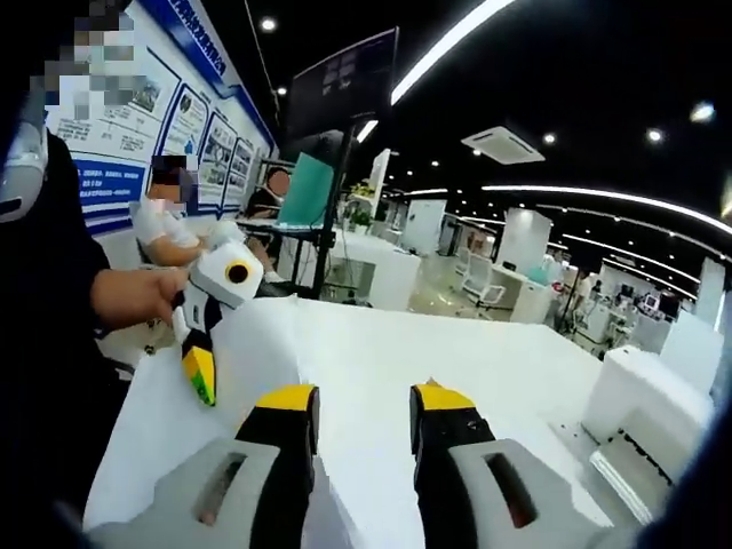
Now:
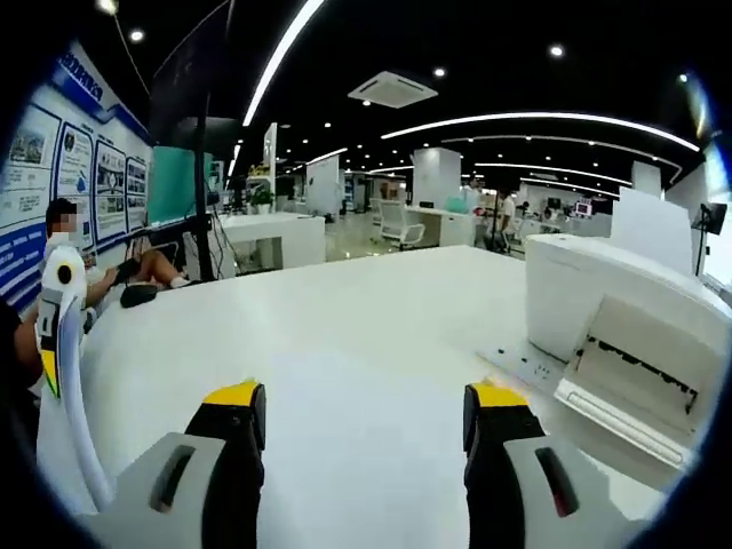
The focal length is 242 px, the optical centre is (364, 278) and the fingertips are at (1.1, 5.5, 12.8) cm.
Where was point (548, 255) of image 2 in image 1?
[613, 371]
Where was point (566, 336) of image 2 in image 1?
[605, 426]
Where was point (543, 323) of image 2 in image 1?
[596, 413]
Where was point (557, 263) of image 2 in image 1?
[618, 375]
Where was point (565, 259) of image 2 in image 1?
[624, 373]
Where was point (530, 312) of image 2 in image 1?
[588, 406]
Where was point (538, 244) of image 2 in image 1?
[610, 360]
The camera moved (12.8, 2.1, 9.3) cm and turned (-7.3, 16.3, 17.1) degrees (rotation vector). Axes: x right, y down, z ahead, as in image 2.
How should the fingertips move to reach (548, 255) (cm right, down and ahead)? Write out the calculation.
Same point in image 1: (613, 371)
Lens distortion: too large to triangulate
Depth ≈ 18.8 cm
Right of the camera ≈ 18.3 cm
Down from the camera ≈ -2.3 cm
Offset = (right, down, depth) − fingertips = (18.3, -2.3, 18.8) − (1.1, 5.5, 12.8) = (17.2, -7.8, 6.0) cm
Would closing now pinch that exact spot? no
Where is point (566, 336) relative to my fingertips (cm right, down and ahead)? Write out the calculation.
Same point in image 1: (605, 426)
Lens distortion: too large to triangulate
Depth ≈ 20.1 cm
Right of the camera ≈ 23.6 cm
Down from the camera ≈ 6.8 cm
Offset = (right, down, depth) − fingertips = (23.6, 6.8, 20.1) − (1.1, 5.5, 12.8) = (22.5, 1.3, 7.3) cm
Would closing now pinch that exact spot? no
